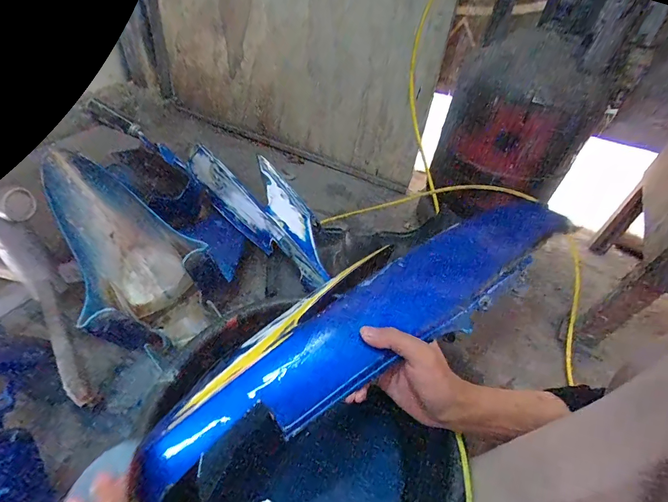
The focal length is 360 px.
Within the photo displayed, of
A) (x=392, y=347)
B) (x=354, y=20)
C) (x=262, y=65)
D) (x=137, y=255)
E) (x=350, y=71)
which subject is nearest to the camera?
(x=392, y=347)

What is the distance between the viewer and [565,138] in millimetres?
673

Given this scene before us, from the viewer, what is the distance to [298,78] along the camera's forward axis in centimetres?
109.0

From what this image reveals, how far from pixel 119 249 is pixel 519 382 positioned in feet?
2.680

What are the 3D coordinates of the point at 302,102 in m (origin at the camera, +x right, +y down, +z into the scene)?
(-0.099, -0.466, 1.128)

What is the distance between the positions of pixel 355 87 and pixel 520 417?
0.893 meters

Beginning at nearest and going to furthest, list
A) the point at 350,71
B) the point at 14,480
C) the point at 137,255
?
the point at 14,480 → the point at 137,255 → the point at 350,71

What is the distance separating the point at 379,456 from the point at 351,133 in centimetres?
90.8

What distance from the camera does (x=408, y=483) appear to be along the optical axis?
35.2cm

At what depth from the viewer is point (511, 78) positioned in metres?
0.490

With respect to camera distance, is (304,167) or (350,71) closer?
(350,71)

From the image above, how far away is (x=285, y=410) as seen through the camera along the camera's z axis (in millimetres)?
317

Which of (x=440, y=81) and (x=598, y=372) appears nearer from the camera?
(x=598, y=372)

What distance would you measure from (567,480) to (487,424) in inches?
3.43

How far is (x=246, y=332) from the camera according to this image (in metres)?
0.451

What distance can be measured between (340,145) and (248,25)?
1.497 ft

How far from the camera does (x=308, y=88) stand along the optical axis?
3.549 feet

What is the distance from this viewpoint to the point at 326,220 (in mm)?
923

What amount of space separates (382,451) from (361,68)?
2.933 feet

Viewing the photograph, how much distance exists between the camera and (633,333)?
70.5 cm

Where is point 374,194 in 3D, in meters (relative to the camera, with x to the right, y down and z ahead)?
(0.132, -0.182, 1.151)

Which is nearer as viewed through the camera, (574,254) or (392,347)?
(392,347)

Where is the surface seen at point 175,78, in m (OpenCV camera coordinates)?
(-0.618, -0.672, 1.395)
